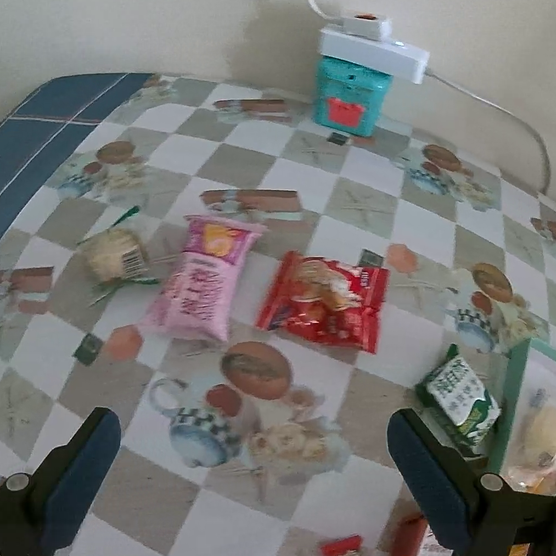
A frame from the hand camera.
What's the range from the camera to the pink packet @ (193, 305)? -> 22.5 centimeters
Wider than 20 centimeters? I mean the red packet @ (330, 303). Answer yes or no. -> no
Can you tell how far the red packet @ (330, 303) is from the camera? -> 22.6 centimeters
